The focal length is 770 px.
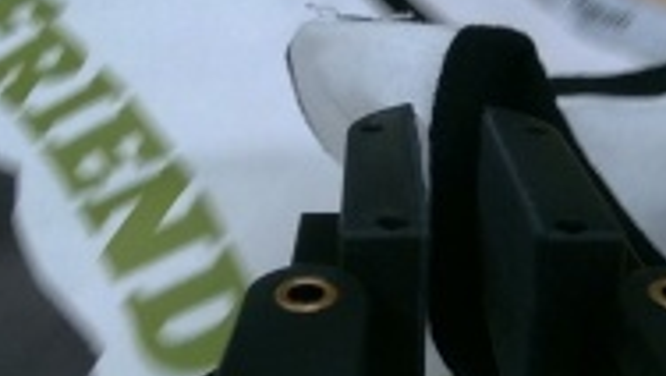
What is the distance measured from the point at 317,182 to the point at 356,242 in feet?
0.320

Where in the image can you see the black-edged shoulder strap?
(370, 69)

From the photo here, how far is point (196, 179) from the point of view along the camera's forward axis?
0.176 meters

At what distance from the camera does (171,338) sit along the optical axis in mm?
155

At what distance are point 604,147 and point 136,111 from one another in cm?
11.1

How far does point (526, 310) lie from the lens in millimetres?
75

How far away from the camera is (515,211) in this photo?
0.081m

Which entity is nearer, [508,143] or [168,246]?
[508,143]

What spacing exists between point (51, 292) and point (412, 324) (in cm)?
10.7

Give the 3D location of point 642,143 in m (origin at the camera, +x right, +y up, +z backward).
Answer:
(0.071, 0.010, -0.171)

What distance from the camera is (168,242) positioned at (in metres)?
0.167

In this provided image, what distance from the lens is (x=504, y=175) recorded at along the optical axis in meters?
0.087

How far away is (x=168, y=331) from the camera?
156 mm

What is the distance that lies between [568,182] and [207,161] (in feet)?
0.366

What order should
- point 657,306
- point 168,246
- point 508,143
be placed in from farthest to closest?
point 168,246, point 508,143, point 657,306

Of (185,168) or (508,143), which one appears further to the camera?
(185,168)

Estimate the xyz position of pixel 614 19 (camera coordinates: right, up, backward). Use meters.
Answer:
(0.075, 0.045, -0.199)

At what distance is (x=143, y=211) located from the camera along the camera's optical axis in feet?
0.564
